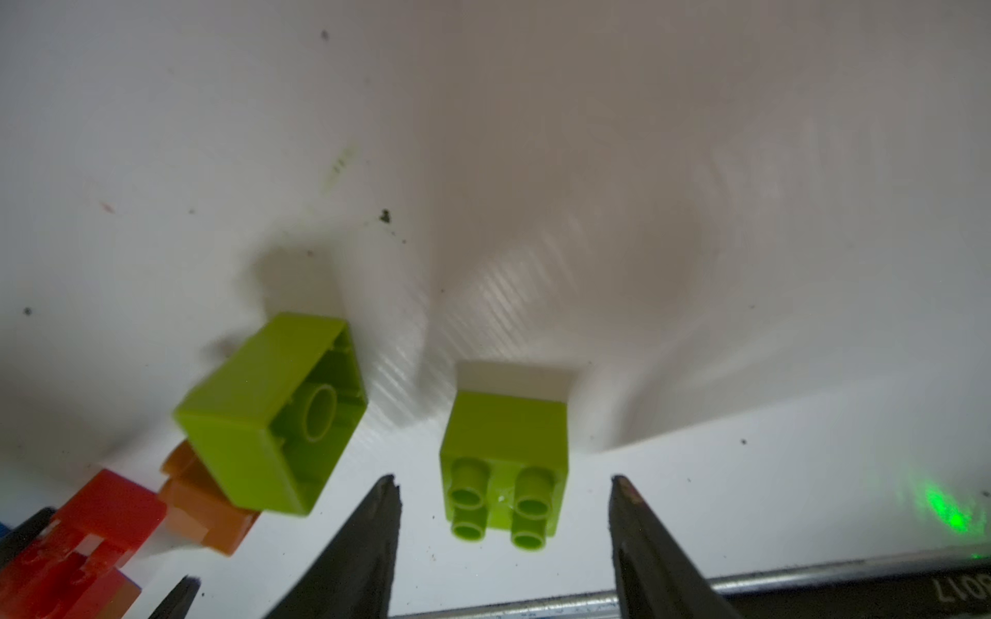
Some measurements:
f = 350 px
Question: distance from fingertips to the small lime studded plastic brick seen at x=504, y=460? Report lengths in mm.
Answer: I'd put it at 18 mm.

